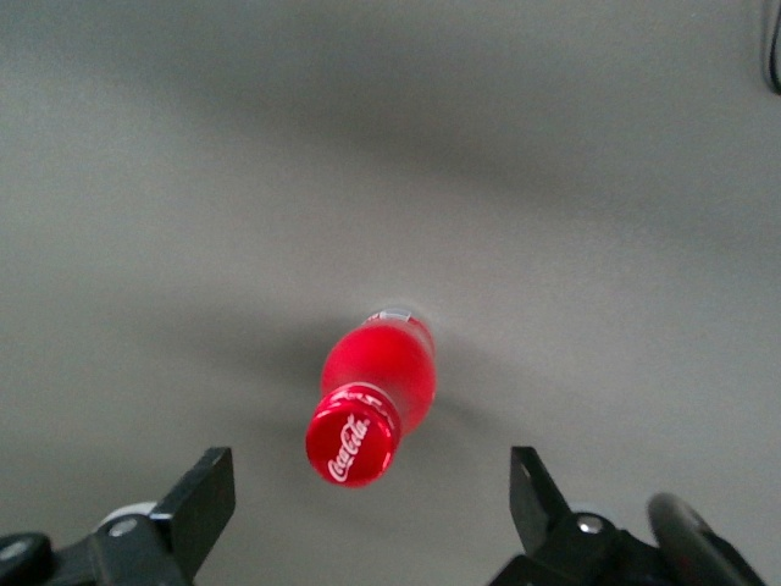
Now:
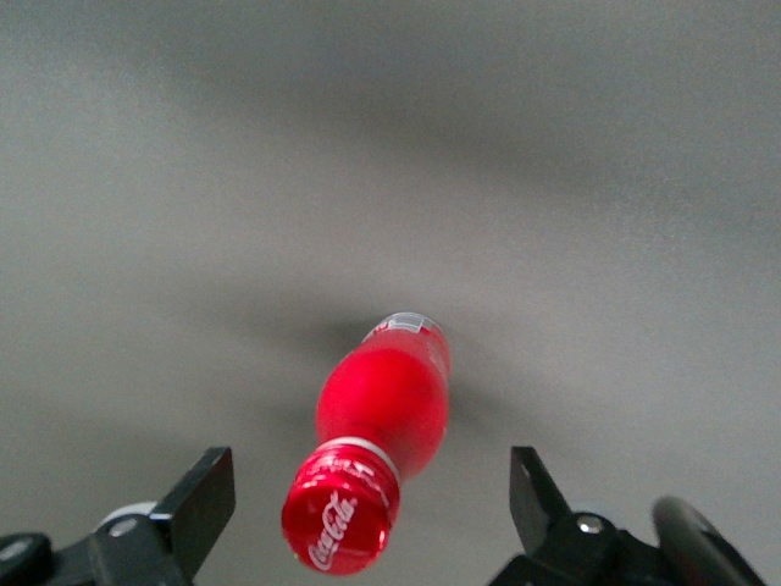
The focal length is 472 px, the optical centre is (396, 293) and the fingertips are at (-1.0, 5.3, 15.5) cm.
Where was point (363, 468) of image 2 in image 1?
[373, 399]
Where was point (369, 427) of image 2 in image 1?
[373, 377]
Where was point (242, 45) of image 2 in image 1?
[248, 65]
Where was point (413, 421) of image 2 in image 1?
[408, 381]
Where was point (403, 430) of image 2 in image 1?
[400, 386]
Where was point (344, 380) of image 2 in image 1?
[348, 348]
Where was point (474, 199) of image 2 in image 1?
[457, 206]
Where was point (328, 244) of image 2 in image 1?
[323, 246]
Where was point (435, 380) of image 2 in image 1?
[424, 355]
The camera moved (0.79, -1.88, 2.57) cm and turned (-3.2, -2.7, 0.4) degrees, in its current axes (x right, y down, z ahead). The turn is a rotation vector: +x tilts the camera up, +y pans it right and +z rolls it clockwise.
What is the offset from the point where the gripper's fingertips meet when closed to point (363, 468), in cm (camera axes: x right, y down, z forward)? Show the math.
Match in image 1: (373, 399)
Lens distortion: small
Without the rotation = (373, 399) rotated by (3.2, 2.7, -0.4) degrees = (396, 372)
Parallax in y = 372 - 468 = -96 px
Pixels from centre = 372 - 293 = 79 px
Depth = (focal length * move down - pixels from centre * move ahead) / parallax = (472 * (-1.88) - 79 * 2.57) / (-96) = (-887.36 - 203.03) / (-96) = -1090.39 / (-96) = 11.4 cm
Right of the camera = (x - centre x) * depth / focal length = (363 - 396) * 11.4 / 472 = -0.8 cm
Down from the camera = (y - centre y) * depth / focal length = (468 - 293) * 11.4 / 472 = 4.2 cm
From the fingertips = (right, down, depth) - fingertips = (-0.8, 4.2, 11.4) - (-1.0, 5.3, 15.5) = (0.2, -1.1, -4.1) cm
Between the fingers? maybe
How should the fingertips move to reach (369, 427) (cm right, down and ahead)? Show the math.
Match in image 1: (373, 377)
Lens distortion: small
Without the rotation = (373, 377) rotated by (3.2, 2.7, -0.4) degrees = (396, 350)
Parallax in y = 350 - 427 = -77 px
Pixels from centre = 350 - 293 = 57 px
Depth = (focal length * move down - pixels from centre * move ahead) / parallax = (472 * (-1.88) - 57 * 2.57) / (-77) = (-887.36 - 146.49) / (-77) = -1033.85 / (-77) = 13.4 cm
Right of the camera = (x - centre x) * depth / focal length = (369 - 396) * 13.4 / 472 = -0.8 cm
Down from the camera = (y - centre y) * depth / focal length = (427 - 293) * 13.4 / 472 = 3.8 cm
From the fingertips = (right, down, depth) - fingertips = (-0.8, 3.8, 13.4) - (-1.0, 5.3, 15.5) = (0.2, -1.5, -2.1) cm
Between the fingers? maybe
